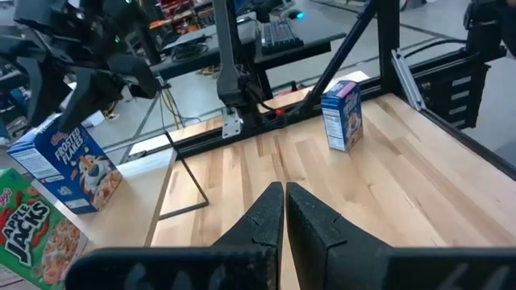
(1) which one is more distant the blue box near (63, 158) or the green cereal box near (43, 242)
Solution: The blue box is farther.
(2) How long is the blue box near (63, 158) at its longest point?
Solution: close to 125 mm
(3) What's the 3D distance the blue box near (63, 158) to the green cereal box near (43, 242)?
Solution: Straight line: 105 mm.
